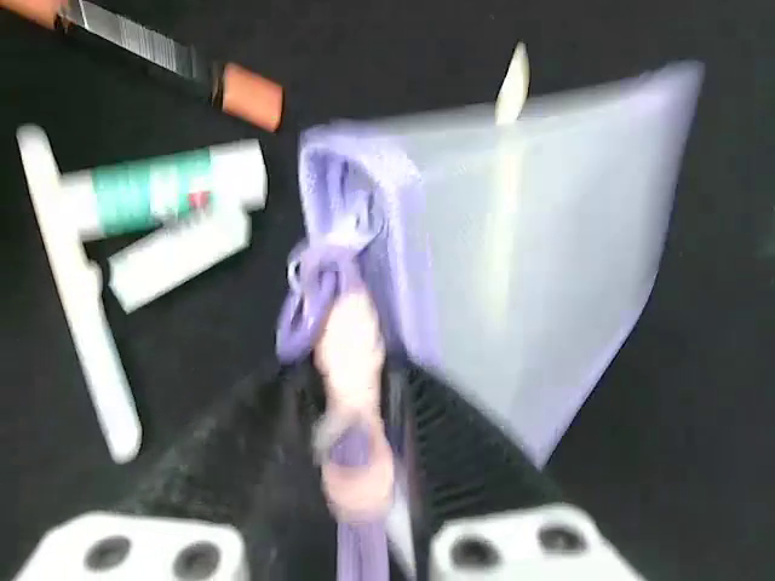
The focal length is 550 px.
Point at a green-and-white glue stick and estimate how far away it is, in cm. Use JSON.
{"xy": [112, 200], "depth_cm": 22.6}
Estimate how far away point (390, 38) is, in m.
0.267
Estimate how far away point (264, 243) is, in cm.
25.5
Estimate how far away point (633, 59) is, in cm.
29.6
